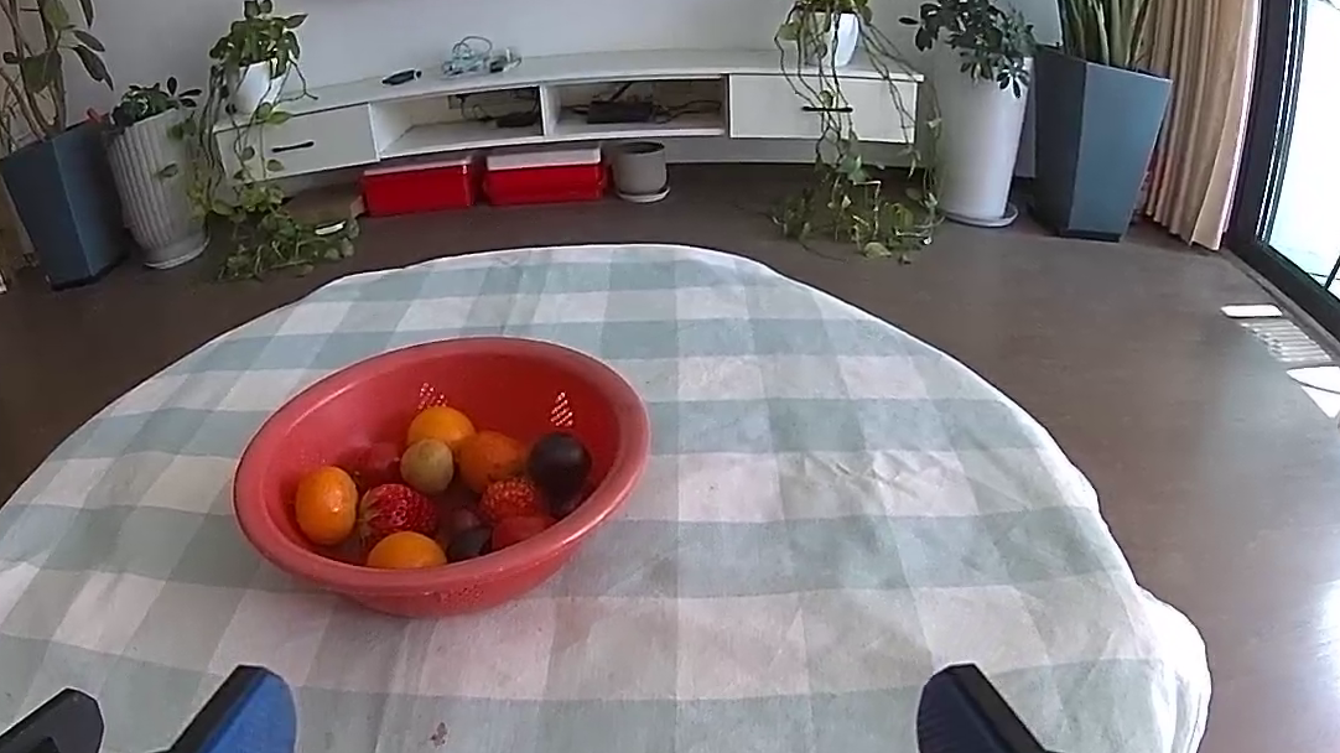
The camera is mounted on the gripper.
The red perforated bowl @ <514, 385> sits 0.416 metres from the camera.
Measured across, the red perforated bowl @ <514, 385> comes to 0.186 metres.
